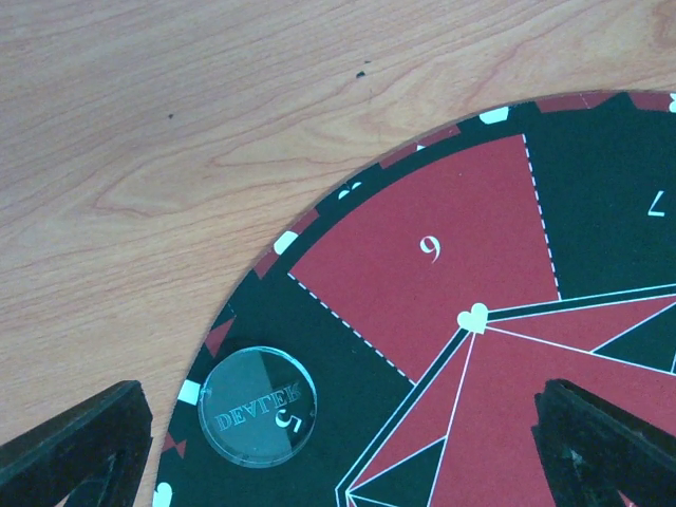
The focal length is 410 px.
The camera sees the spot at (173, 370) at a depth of 22 centimetres.
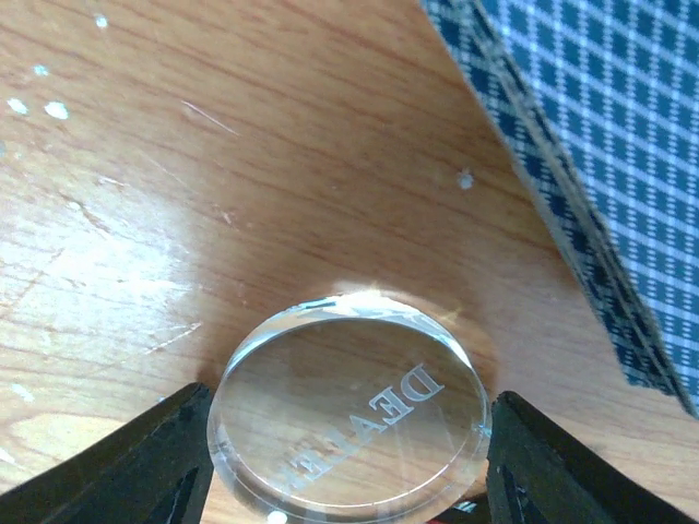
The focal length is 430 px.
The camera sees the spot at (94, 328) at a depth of 9 centimetres.
